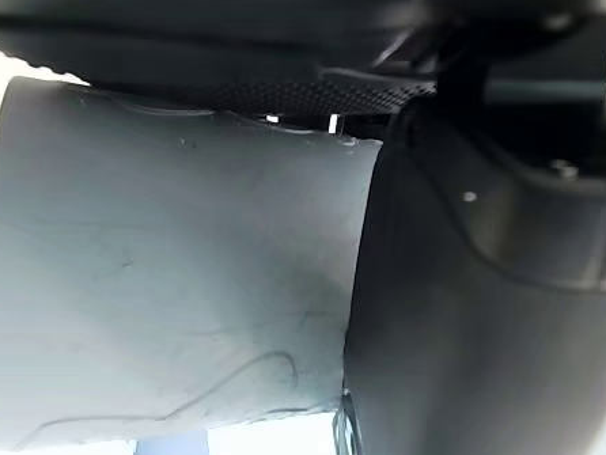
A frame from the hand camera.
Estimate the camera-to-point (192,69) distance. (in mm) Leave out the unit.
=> 59
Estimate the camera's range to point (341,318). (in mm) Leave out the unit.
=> 81
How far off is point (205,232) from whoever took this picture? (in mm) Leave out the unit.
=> 71
